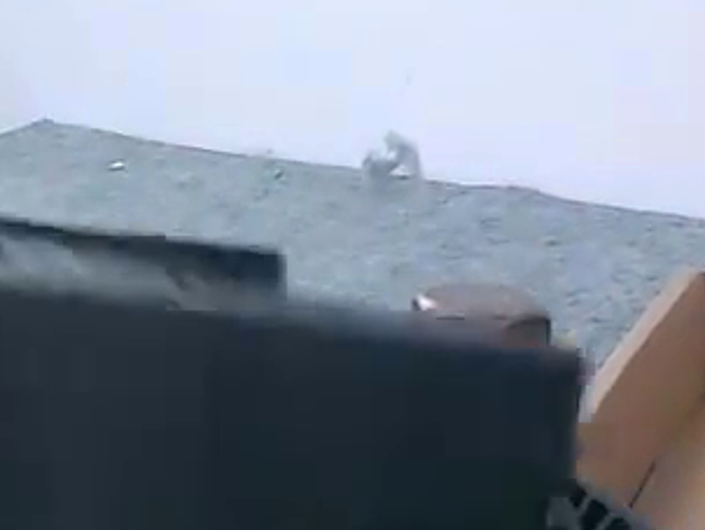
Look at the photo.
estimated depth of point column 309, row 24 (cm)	56
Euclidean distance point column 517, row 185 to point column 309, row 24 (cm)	14
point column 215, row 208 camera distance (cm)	54
